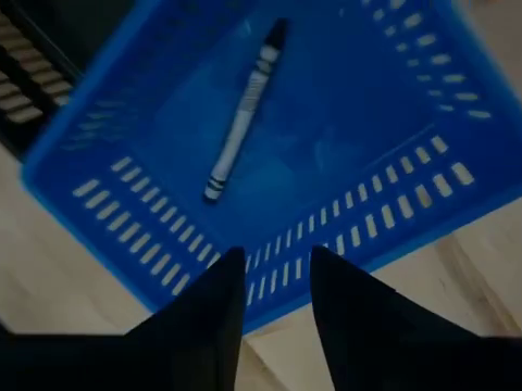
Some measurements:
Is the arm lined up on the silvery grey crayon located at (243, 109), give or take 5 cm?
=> Yes.
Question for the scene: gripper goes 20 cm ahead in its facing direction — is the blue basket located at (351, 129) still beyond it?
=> No.
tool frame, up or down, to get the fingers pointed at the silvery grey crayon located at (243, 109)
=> up
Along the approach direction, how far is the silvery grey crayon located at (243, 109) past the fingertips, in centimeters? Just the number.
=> 6.8
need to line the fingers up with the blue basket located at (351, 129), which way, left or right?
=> right
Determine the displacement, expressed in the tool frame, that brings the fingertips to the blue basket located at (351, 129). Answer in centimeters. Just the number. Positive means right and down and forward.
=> [3.6, -2.9, 6.1]
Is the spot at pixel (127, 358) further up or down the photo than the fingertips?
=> Down.
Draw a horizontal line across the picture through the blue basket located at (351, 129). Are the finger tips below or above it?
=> Below.
